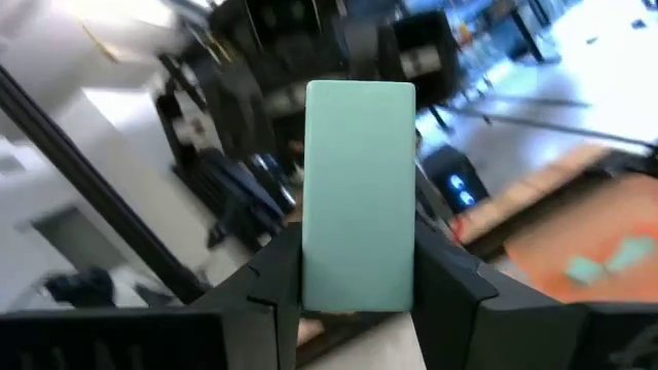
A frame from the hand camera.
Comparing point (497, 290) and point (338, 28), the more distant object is point (338, 28).
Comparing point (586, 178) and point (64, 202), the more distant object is point (64, 202).
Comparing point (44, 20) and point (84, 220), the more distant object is point (84, 220).
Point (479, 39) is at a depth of 411 centimeters.
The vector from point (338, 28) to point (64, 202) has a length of 471 centimeters.
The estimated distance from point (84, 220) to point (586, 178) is 464 centimeters.
